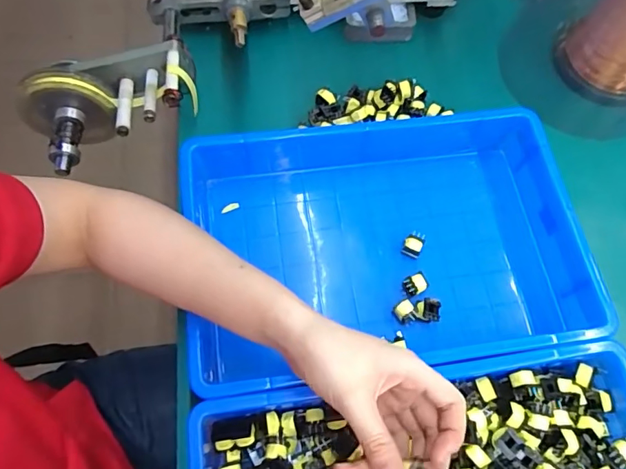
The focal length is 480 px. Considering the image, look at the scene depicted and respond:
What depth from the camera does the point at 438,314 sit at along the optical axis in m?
0.450

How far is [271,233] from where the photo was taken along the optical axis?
50.2 centimetres

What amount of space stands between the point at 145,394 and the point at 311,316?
1.046 feet

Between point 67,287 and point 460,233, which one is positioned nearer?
point 460,233

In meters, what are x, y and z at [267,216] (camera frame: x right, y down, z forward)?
(-0.047, -0.019, 0.507)

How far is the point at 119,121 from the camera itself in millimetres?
514

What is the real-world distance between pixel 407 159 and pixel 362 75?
16.4 cm

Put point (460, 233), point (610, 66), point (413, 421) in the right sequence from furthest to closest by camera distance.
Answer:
point (610, 66), point (460, 233), point (413, 421)

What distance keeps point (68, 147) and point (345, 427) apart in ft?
1.273

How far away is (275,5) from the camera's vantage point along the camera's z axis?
1.887 feet

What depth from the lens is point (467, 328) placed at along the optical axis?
0.462m

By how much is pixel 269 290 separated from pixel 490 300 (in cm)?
25.2

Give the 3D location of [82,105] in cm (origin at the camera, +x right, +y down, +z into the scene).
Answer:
(-24.6, -13.9, 52.1)

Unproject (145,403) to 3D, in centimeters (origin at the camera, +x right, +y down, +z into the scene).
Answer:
(-18.8, 19.0, 54.8)

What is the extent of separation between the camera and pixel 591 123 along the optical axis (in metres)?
0.575

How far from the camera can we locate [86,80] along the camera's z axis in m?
0.506

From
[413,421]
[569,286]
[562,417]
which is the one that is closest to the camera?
[413,421]

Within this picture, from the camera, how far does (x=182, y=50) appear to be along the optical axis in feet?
1.680

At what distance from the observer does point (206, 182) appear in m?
0.518

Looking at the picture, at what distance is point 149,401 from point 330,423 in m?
0.259

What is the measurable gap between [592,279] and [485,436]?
6.88 inches

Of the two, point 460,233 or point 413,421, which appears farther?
point 460,233

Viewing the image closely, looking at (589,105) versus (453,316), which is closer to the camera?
(453,316)
